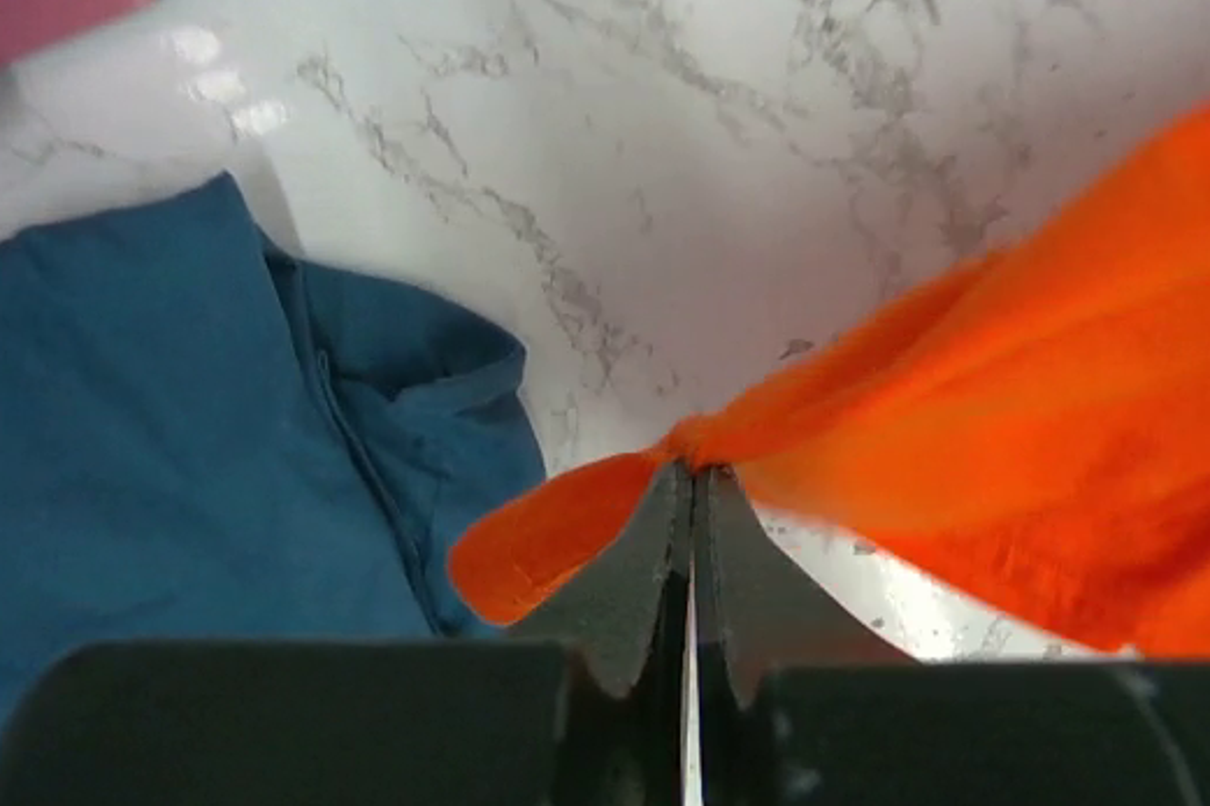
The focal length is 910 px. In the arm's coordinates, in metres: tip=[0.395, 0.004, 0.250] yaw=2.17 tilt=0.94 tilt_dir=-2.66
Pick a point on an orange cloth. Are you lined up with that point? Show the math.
Orange cloth: at (1183, 324)
Spot straight below the gripper: (619, 438)
Error right in the picture ≈ 0.157 m
Error up in the picture ≈ 0.035 m
Picture right, in the arm's axes = (cos(yaw), sin(yaw)) = (cos(2.17), sin(2.17)) = (-0.564, 0.826)
Picture up, in the arm's axes = (-sin(yaw), cos(yaw)) = (-0.826, -0.564)
Move = error right × picture right + error up × picture up = 0.157 × (-0.564, 0.826) + 0.035 × (-0.826, -0.564) = (-0.117, 0.110) m
Goal = tip + move = (0.395, 0.004) + (-0.117, 0.110) = (0.278, 0.114) m
Length of the move = √((-0.117)² + 0.110²) = 0.161 m
Lined up (within 0.02 m)? 0.161 ≥ 0.02, so no
